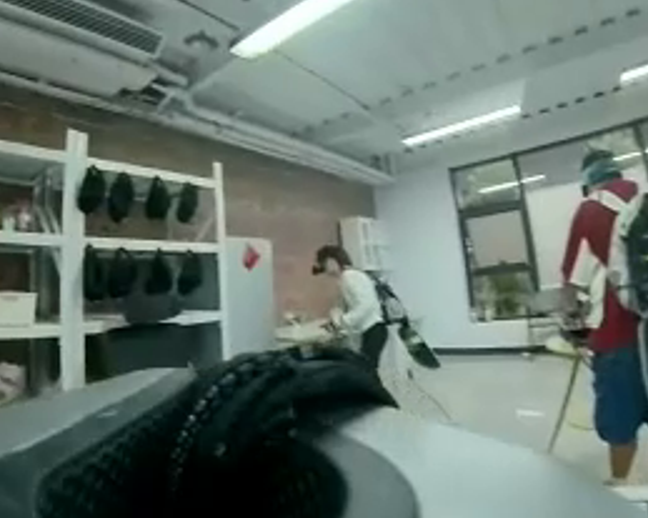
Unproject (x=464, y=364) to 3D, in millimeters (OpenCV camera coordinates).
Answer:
(1733, 1296, 4846)

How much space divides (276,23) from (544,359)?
4.593 m

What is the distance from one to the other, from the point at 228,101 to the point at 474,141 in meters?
3.734

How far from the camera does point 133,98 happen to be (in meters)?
2.486

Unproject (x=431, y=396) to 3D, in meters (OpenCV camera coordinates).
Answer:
(1.050, 1.313, 3.766)

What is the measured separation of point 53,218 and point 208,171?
163.4cm

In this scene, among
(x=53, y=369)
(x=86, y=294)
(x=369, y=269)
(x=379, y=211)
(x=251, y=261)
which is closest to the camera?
(x=86, y=294)

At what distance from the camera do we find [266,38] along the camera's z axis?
1.872 meters

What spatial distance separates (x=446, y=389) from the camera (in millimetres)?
4000

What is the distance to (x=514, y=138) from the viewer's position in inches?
203.49

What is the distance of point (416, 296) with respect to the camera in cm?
584.0

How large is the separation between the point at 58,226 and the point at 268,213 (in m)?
2.301

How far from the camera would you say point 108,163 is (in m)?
1.757

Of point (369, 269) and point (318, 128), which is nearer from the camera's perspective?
point (318, 128)

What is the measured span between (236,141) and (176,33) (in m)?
1.256

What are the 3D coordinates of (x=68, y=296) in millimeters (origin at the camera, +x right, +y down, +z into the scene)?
(-1184, 225, 1551)

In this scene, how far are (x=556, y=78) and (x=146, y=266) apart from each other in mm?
4326

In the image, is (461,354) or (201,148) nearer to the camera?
(201,148)

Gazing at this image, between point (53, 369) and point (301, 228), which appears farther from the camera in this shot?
point (301, 228)

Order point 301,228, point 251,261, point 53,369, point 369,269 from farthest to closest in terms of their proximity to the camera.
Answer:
point 369,269 → point 301,228 → point 251,261 → point 53,369

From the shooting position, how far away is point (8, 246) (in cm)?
170.3

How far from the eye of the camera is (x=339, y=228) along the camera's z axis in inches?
201.84

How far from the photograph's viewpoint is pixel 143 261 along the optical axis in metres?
1.891
